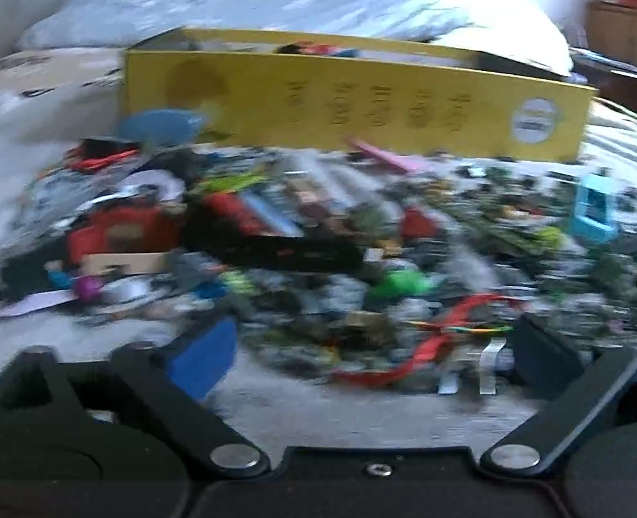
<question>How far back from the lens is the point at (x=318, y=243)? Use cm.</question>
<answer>Depth: 25.1 cm.</answer>
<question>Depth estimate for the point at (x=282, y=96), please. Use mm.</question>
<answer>419 mm from the camera.</answer>
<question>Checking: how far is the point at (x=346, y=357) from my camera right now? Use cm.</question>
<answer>The point at (x=346, y=357) sits about 20.7 cm away.</answer>
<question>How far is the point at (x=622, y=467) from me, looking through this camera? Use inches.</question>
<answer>The camera is 2.0 in from the point at (x=622, y=467).</answer>
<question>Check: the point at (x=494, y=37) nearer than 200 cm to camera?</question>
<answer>yep</answer>
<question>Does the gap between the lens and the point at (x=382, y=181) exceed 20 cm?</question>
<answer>yep</answer>
